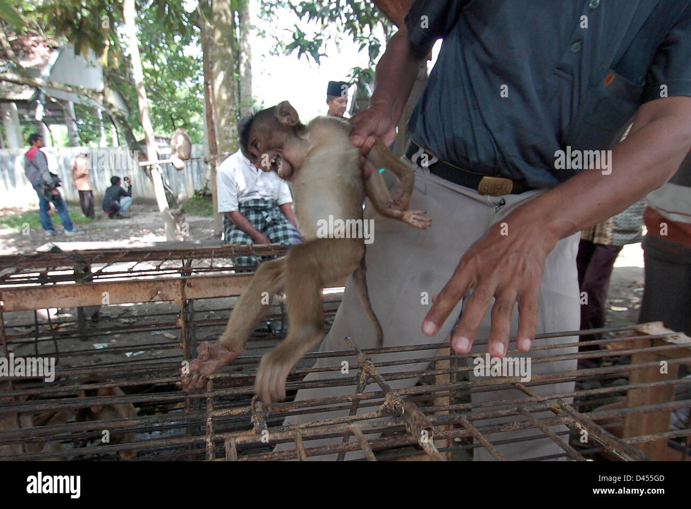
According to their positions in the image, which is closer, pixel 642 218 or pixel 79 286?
pixel 79 286

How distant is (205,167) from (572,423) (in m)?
11.4

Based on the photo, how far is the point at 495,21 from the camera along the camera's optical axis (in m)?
1.38

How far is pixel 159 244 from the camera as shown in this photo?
4.26m

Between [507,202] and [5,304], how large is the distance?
7.12ft

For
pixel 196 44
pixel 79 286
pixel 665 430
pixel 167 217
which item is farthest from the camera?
pixel 196 44

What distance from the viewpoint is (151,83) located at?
13875 millimetres

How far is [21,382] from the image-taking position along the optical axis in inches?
116

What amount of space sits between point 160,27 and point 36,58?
5757mm

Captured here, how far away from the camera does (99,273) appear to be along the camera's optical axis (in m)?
2.37

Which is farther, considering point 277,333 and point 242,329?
point 277,333

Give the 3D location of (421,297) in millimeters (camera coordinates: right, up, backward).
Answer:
(252, -142, -1519)

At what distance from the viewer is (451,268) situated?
4.99ft

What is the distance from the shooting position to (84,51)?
18.6 ft

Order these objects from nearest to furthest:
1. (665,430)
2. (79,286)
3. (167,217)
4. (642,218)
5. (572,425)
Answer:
(572,425), (665,430), (79,286), (642,218), (167,217)

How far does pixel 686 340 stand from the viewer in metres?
1.35

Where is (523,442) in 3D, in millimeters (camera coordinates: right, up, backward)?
(561, -593, -1436)

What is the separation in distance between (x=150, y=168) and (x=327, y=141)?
5.29 metres

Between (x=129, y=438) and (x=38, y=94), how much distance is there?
1412cm

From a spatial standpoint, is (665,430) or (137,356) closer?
(665,430)

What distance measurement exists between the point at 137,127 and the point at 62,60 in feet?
10.0

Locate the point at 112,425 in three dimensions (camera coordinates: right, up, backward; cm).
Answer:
(-51, -38, -100)

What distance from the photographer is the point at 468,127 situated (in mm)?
1438
